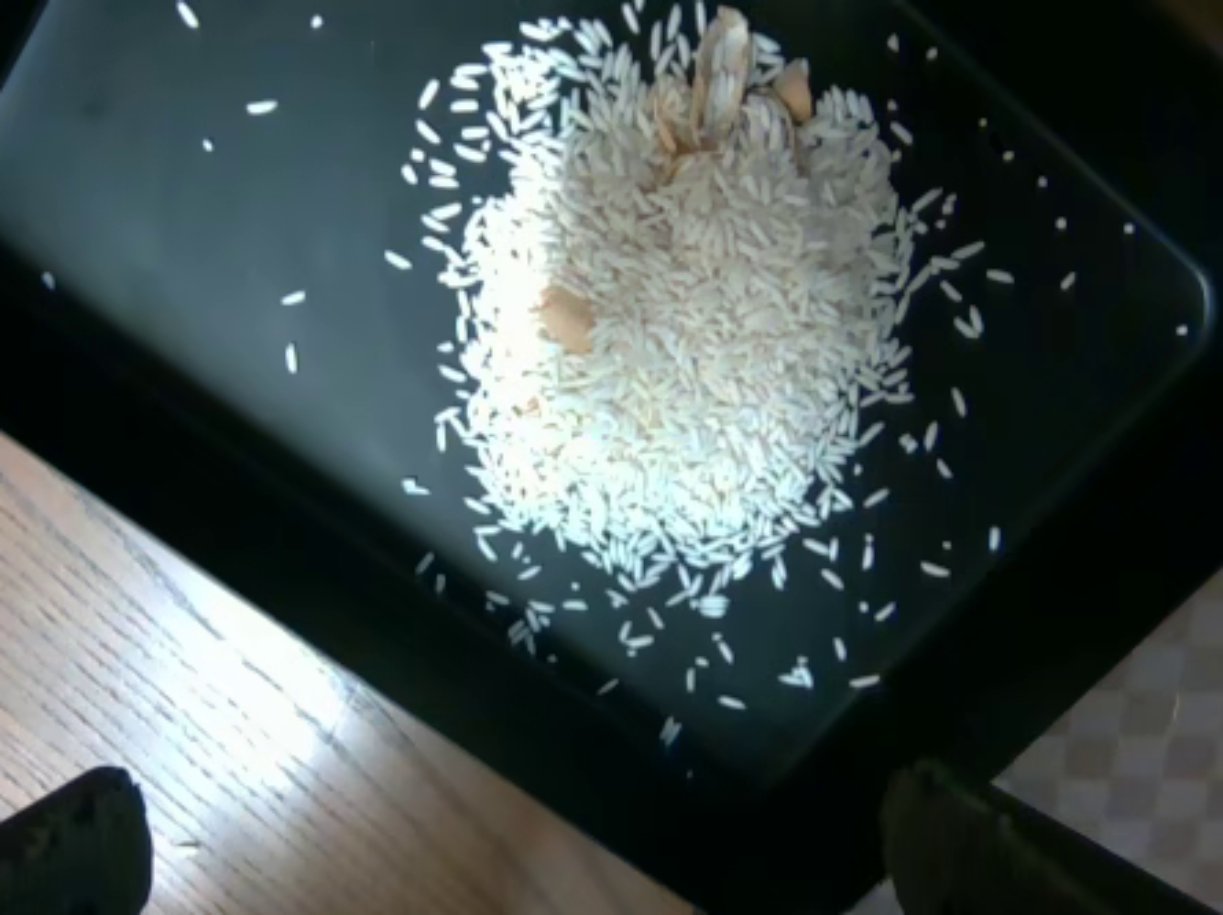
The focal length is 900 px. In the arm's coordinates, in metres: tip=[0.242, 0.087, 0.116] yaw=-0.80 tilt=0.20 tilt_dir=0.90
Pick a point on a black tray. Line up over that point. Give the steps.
Black tray: pixel (1158, 435)
Going straight down, the gripper lands at: (521, 503)
Offset right in the picture: about 0.144 m
Offset up in the picture: about 0.020 m
Picture right, in the arm's axes = (cos(yaw), sin(yaw)) = (cos(-0.80), sin(-0.80)) = (0.697, -0.717)
Picture up, in the arm's axes = (-sin(yaw), cos(yaw)) = (0.717, 0.697)
Move = offset right * picture right + offset up * picture up = 0.144 * (0.697, -0.717) + 0.020 * (0.717, 0.697) = (0.115, -0.089) m
New position = tip + move = (0.242, 0.087) + (0.115, -0.089) = (0.357, -0.002) m
Length of the move = sqrt(0.115^2 + (-0.089)^2) = 0.145 m
Already lined up (within 0.02 m)? 0.145 >= 0.02, so no
